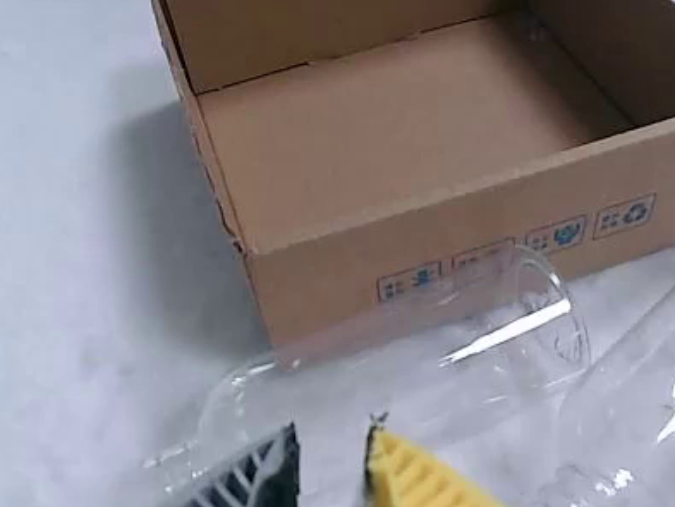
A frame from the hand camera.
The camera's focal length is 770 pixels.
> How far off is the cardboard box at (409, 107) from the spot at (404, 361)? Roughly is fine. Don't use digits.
thirteen centimetres
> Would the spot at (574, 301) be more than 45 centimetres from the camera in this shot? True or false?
false
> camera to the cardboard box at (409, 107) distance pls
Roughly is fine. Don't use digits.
thirty-two centimetres
